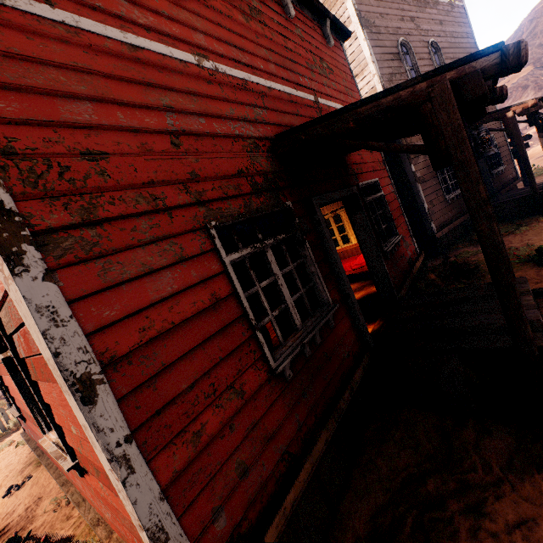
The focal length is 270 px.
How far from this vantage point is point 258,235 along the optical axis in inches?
118

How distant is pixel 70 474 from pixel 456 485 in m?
4.43

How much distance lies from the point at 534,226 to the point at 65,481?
1197 centimetres

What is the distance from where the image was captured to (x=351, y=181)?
206 inches

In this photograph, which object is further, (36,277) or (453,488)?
(453,488)

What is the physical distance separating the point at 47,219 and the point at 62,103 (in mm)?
843

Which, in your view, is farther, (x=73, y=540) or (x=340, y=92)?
(x=340, y=92)

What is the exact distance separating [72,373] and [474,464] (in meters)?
3.70

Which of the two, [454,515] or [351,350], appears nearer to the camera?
[454,515]

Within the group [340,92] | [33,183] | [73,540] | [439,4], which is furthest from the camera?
[439,4]

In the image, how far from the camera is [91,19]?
6.79 ft

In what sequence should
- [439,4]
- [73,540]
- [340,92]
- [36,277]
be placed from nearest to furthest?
1. [36,277]
2. [73,540]
3. [340,92]
4. [439,4]

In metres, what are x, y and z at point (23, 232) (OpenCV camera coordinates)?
(-1.34, -0.21, 1.46)

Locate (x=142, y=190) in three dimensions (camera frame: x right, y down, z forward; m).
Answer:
(-0.98, -0.61, 2.06)

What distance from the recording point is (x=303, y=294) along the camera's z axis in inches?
131

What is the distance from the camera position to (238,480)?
2.05m

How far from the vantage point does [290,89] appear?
4.25 meters

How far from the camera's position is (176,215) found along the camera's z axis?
2.22 metres

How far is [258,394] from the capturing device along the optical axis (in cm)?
239

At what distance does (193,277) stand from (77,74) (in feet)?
5.38

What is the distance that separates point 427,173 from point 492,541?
9340mm

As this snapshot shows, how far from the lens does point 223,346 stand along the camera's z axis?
2.24m

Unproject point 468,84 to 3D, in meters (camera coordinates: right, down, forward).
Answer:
(1.66, -1.57, 2.28)
